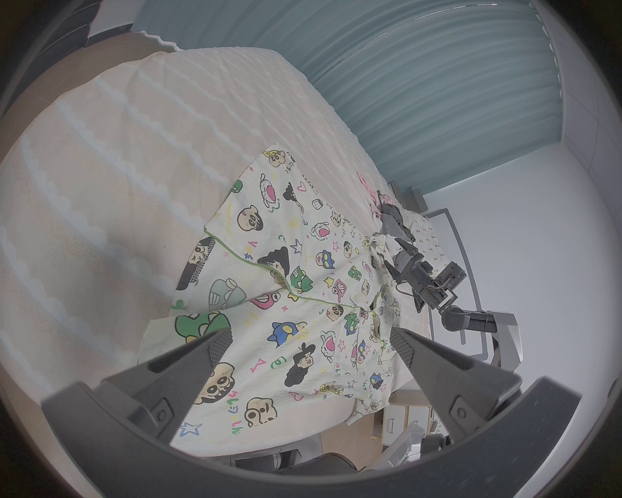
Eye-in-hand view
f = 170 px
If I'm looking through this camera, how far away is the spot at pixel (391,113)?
1.059 metres
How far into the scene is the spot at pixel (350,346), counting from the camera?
0.304 metres
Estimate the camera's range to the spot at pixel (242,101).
0.287 metres
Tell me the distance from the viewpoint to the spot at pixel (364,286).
0.408 metres
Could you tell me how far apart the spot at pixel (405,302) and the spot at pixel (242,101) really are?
0.933 metres
